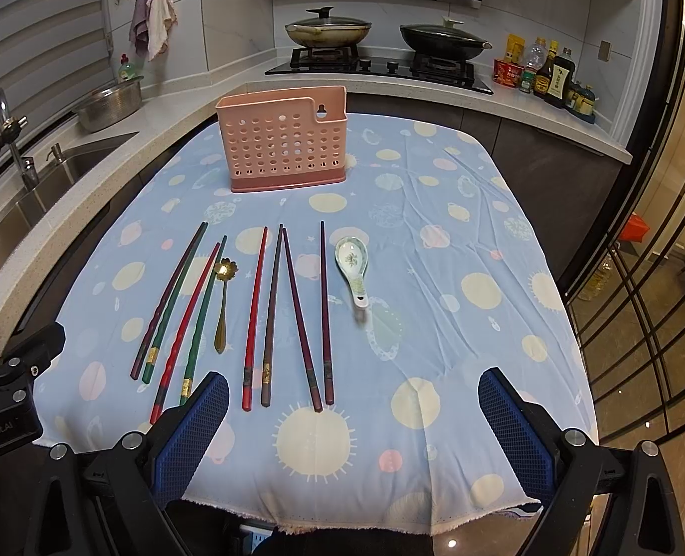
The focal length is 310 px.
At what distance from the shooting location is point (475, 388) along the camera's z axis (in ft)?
0.831

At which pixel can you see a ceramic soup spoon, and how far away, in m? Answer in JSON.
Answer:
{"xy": [354, 265], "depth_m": 0.352}

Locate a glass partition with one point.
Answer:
[663,253]

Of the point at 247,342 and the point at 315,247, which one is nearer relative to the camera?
the point at 247,342

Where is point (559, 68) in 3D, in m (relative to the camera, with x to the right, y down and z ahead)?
(0.802, -0.810, 0.743)

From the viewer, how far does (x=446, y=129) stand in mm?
620

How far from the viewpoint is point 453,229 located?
40.1 cm

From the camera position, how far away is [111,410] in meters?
0.225

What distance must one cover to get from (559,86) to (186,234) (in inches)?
51.31

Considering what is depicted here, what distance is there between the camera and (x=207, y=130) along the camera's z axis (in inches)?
25.64

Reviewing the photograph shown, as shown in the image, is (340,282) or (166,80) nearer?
(340,282)

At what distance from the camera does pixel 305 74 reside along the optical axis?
82.6cm

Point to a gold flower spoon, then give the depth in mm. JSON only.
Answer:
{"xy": [223, 303], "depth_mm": 318}

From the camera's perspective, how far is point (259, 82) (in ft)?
2.618

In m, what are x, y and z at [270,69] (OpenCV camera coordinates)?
(-0.259, -0.735, 0.892)

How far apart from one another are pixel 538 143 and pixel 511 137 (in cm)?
9.6

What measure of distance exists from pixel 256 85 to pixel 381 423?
3.187 feet

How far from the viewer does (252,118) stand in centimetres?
37.0

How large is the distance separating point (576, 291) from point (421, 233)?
3.776 feet

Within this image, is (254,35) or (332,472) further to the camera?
(254,35)

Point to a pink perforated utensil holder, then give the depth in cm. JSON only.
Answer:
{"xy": [284, 141], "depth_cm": 40.5}
